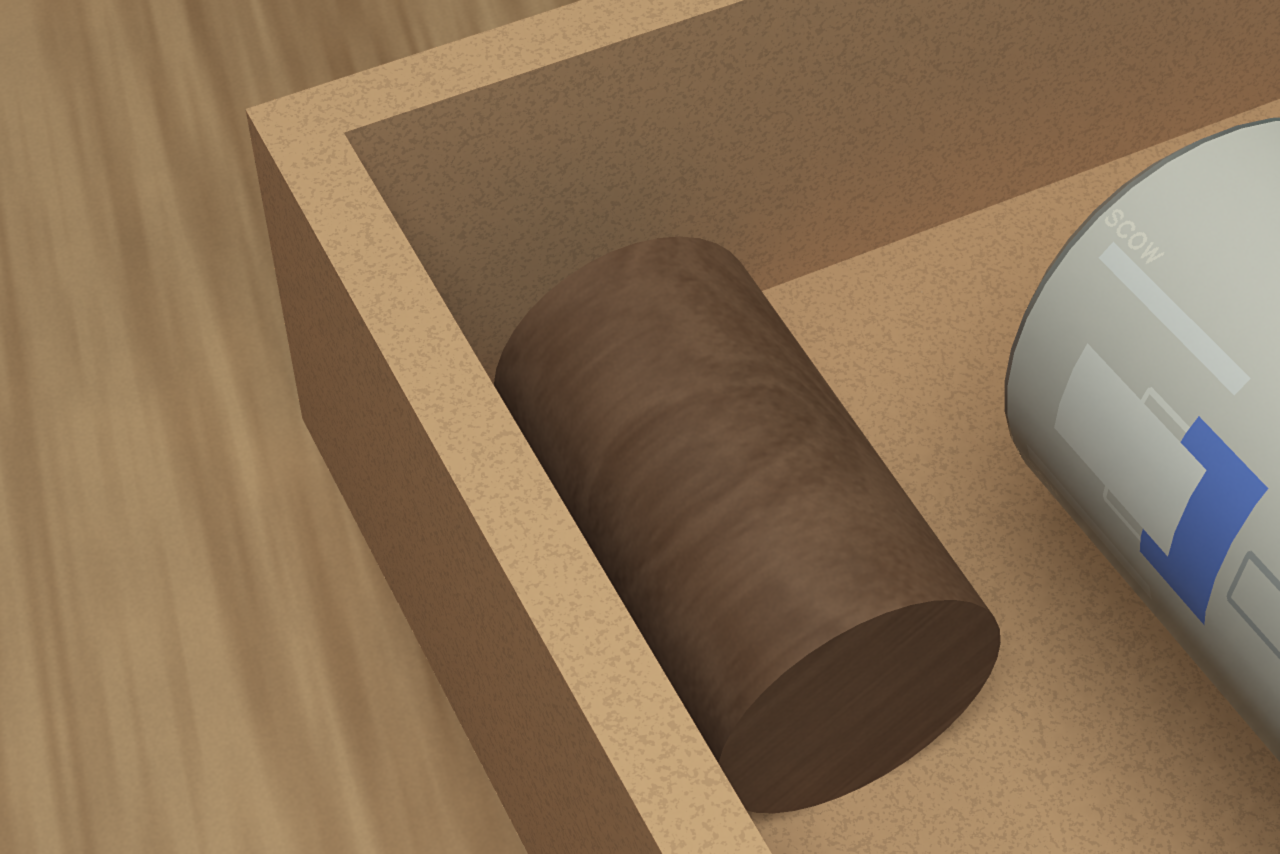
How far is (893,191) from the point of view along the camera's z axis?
1.397ft

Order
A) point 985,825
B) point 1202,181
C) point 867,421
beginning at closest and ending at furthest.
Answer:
point 1202,181 < point 985,825 < point 867,421

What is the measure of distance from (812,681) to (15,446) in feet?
0.529

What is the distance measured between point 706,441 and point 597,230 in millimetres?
64

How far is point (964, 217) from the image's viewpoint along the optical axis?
0.441 m

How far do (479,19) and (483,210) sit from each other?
0.377 ft

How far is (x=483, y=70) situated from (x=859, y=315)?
9.8cm

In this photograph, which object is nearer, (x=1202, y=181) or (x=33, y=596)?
(x=1202, y=181)

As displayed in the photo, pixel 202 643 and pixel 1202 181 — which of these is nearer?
pixel 1202 181

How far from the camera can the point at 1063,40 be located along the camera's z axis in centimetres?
41.7

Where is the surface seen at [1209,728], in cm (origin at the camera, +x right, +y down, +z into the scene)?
(9.1, 4.8, 36.9)

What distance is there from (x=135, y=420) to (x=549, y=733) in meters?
0.137

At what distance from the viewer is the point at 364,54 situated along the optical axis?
0.476m

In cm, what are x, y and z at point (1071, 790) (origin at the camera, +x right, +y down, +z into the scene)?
(6.8, 5.7, 36.2)

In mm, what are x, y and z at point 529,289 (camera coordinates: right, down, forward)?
(-19, -24, 399)

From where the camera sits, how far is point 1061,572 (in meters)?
0.388

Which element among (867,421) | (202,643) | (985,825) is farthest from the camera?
(867,421)

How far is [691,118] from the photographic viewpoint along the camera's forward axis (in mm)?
386

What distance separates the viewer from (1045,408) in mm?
315

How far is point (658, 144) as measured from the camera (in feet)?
1.271

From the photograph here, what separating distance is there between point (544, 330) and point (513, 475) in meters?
0.061

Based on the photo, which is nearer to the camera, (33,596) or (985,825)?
(985,825)

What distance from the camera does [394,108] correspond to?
35.6 cm
